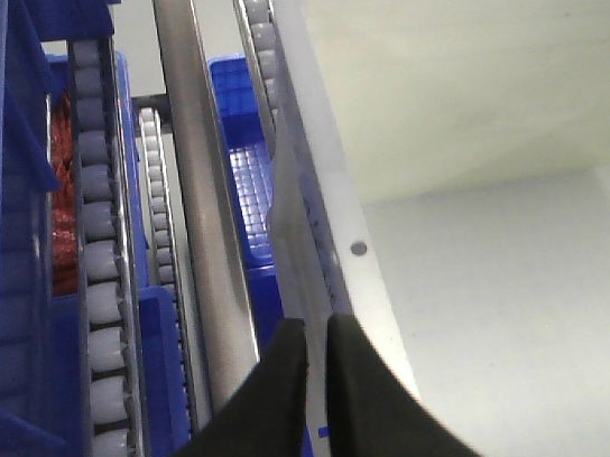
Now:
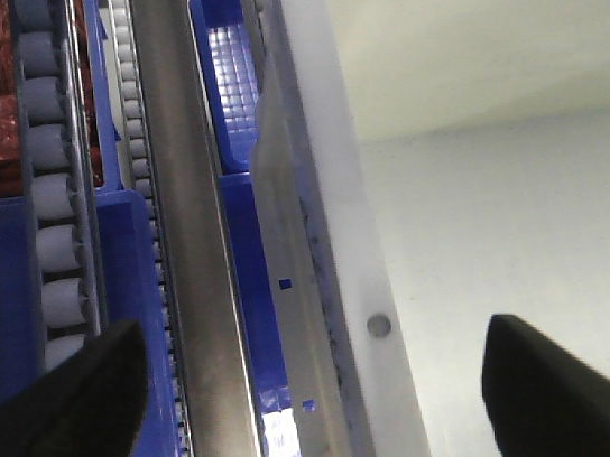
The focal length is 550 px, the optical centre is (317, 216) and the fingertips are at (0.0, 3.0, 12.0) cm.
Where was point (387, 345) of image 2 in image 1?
[364, 259]
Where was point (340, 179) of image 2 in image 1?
[328, 158]
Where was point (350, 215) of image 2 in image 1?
[336, 179]
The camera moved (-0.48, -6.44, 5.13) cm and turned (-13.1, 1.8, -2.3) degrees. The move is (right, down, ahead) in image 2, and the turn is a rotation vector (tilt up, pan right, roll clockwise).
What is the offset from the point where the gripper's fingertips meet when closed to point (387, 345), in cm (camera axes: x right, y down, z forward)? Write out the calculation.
In image 1: (364, 259)
Lens distortion: small
Corrected for the turn = (364, 259) rotated by (13.1, -1.8, 2.3) degrees = (348, 134)
Disparity in y = 134 - 345 = -211 px
Pixels from centre = 134 - 216 = -82 px
Depth = (focal length × move down - pixels from centre × move ahead) / disparity = (550 × (-6.44) - (-82) × 5.13) / (-211) = (-3542 - (-420.66)) / (-211) = -3121.34 / (-211) = 14.8 cm
Right of the camera = (x - centre x) × depth / focal length = (387 - 317) × 14.8 / 550 = 1.9 cm
Down from the camera = (y - centre y) × depth / focal length = (345 - 216) × 14.8 / 550 = 3.5 cm
From the fingertips = (right, down, depth) - fingertips = (1.9, 3.5, 14.8) - (0.0, 3.0, 12.0) = (1.9, 0.5, 2.8) cm
Would the fingertips close on that exact spot? no
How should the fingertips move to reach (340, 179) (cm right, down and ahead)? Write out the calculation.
In image 1: (328, 158)
Lens distortion: small
Corrected for the turn = (328, 158) rotated by (13.1, -1.8, 2.3) degrees = (316, 26)
Disparity in y = 26 - 179 = -153 px
Pixels from centre = 26 - 216 = -190 px
Depth = (focal length × move down - pixels from centre × move ahead) / disparity = (550 × (-6.44) - (-190) × 5.13) / (-153) = (-3542 - (-974.7)) / (-153) = -2567.3 / (-153) = 16.8 cm
Right of the camera = (x - centre x) × depth / focal length = (340 - 317) × 16.8 / 550 = 0.7 cm
Down from the camera = (y - centre y) × depth / focal length = (179 - 216) × 16.8 / 550 = -1.1 cm
From the fingertips = (right, down, depth) - fingertips = (0.7, -1.1, 16.8) - (0.0, 3.0, 12.0) = (0.7, -4.1, 4.8) cm
Would the fingertips close on that exact spot? no
